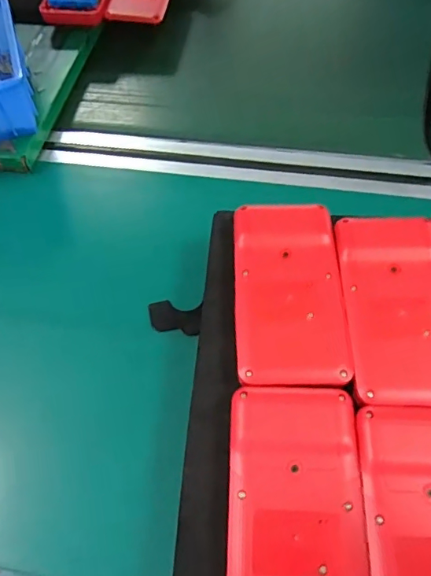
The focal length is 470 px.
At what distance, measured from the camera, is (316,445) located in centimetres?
22.8

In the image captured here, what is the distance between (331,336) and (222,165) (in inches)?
8.27

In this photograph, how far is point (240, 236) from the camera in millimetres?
293

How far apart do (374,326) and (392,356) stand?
19 mm

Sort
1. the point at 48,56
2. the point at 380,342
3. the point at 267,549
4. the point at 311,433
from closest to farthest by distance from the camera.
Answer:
the point at 267,549
the point at 311,433
the point at 380,342
the point at 48,56

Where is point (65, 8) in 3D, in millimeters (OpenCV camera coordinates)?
(-152, -285, 477)

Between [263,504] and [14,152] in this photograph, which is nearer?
[263,504]

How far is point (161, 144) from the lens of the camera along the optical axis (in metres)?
0.432

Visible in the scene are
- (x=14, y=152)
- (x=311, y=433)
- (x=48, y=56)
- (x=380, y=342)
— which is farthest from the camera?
(x=48, y=56)

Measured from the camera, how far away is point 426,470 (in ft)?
0.727

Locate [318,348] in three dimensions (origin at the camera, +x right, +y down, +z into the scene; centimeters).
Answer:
(5.6, 3.3, 25.5)

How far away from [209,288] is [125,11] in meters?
0.359

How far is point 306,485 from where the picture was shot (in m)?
0.221

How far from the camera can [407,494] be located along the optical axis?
218 millimetres

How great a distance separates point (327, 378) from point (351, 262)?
0.075 metres

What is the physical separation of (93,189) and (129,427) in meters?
0.213

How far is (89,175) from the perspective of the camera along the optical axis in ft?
1.363

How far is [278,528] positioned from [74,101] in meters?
0.422

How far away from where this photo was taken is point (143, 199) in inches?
15.80

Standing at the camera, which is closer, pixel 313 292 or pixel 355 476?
pixel 355 476

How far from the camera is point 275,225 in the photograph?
11.57 inches

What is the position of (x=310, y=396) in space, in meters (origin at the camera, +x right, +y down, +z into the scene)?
(0.048, 0.055, 0.239)
